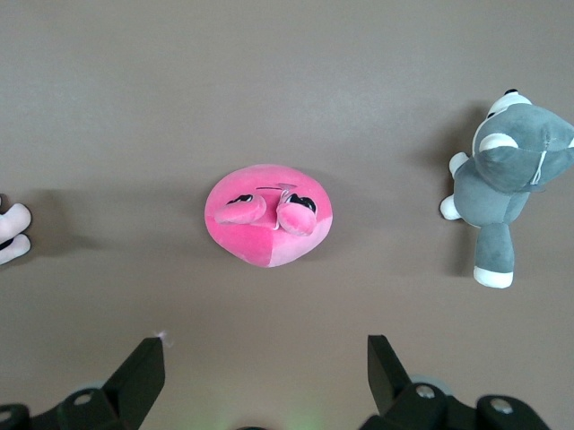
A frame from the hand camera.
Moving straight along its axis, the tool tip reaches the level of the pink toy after 270 mm.
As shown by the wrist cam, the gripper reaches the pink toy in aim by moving up.
